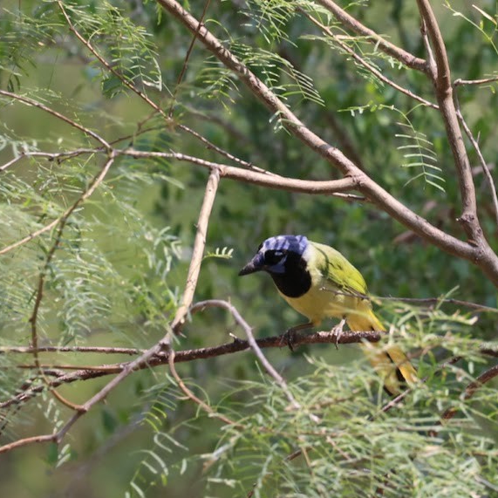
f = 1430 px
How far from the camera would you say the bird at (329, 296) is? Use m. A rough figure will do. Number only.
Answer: 1.37
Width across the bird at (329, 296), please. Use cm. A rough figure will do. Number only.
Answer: 9
